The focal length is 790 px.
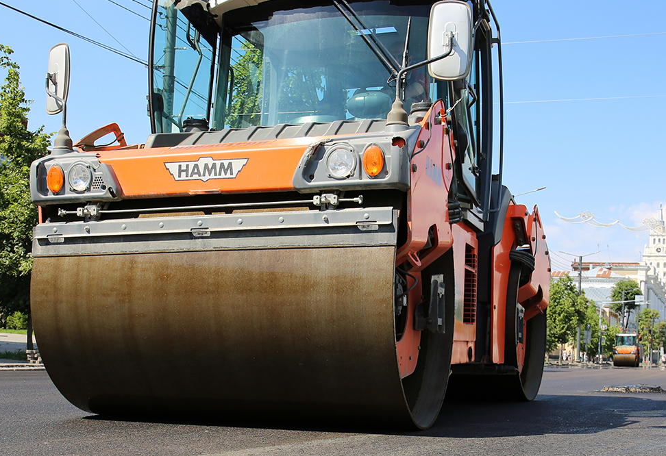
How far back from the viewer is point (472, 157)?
20.5 feet

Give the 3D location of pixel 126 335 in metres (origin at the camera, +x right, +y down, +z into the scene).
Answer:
(-1.14, 0.59, 4.33)

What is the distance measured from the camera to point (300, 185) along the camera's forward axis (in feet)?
13.6

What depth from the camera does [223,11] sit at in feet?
19.9

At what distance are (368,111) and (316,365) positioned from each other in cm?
187

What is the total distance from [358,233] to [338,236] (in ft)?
0.33

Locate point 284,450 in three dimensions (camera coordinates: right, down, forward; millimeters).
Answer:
(-229, 1055, 3723)

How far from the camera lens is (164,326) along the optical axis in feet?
13.9

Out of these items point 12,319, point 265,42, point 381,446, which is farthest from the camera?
point 12,319

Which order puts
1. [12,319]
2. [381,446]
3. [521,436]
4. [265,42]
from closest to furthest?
[381,446] < [521,436] < [265,42] < [12,319]

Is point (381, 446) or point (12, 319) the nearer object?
point (381, 446)

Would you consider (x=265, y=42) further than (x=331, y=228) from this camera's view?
Yes

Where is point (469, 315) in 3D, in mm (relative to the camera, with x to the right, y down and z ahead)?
(1008, 646, 5872)

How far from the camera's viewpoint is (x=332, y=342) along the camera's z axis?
4015 mm

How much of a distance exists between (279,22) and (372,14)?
71 cm

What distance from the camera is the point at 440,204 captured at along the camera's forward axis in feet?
15.8

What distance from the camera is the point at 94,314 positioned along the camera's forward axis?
14.3 feet

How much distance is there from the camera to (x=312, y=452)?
3.68 meters

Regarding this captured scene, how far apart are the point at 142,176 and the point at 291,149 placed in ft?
2.89

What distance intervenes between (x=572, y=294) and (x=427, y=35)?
68.0 metres

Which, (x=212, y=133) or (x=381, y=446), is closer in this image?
(x=381, y=446)

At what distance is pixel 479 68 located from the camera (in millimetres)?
6592

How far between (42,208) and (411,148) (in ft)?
7.21
